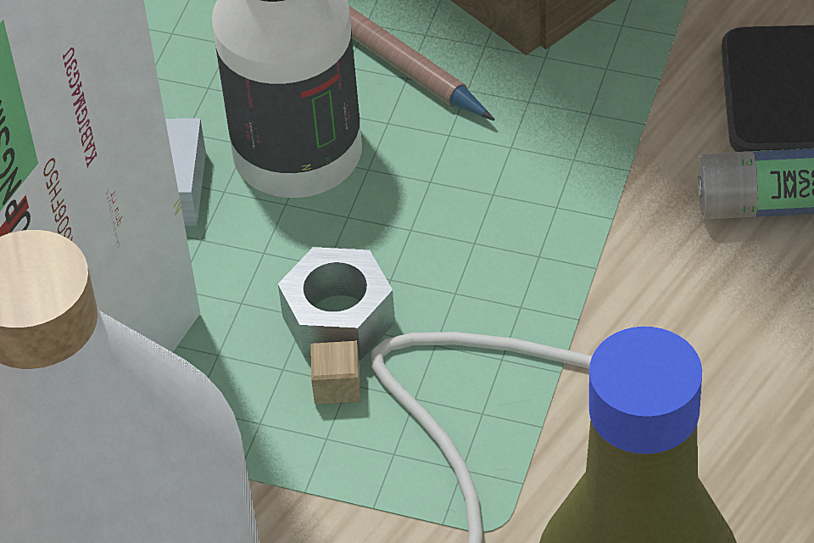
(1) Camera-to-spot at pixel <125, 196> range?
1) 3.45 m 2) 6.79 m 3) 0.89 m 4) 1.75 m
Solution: 3
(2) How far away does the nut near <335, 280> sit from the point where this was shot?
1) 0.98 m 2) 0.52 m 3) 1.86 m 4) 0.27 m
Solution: 1
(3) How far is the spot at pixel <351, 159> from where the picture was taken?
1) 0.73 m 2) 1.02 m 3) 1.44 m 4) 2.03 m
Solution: 2
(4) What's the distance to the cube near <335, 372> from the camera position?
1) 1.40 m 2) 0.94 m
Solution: 2
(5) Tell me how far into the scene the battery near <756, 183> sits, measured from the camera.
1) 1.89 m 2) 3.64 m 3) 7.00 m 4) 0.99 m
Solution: 4
